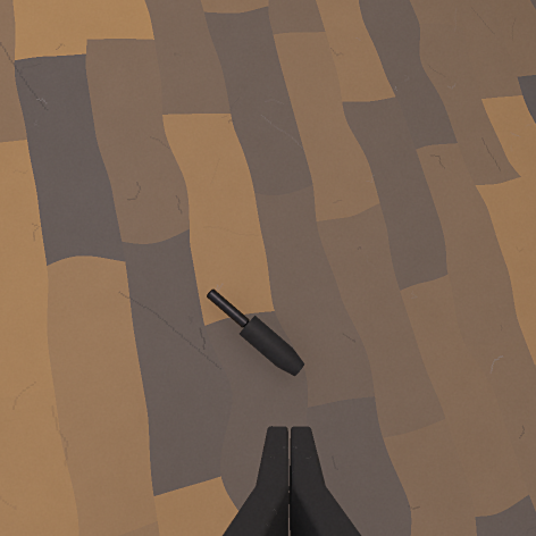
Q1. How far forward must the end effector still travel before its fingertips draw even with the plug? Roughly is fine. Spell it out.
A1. Two inches.

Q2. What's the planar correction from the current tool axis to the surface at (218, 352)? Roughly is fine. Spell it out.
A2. Left by one inch; up by zero inches.

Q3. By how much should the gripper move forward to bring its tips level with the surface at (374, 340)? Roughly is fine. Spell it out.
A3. Three inches.

